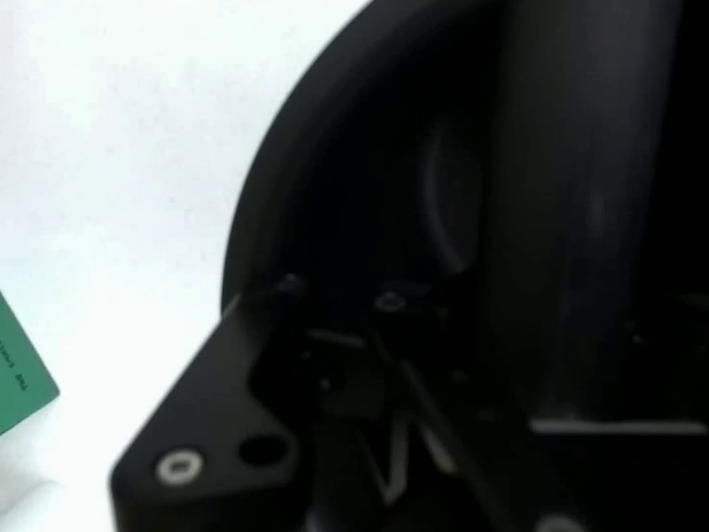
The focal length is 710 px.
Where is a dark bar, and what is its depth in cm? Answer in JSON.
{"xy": [599, 5], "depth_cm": 11.6}
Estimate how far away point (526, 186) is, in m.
0.129
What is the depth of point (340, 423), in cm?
10.2
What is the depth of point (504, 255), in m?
0.132
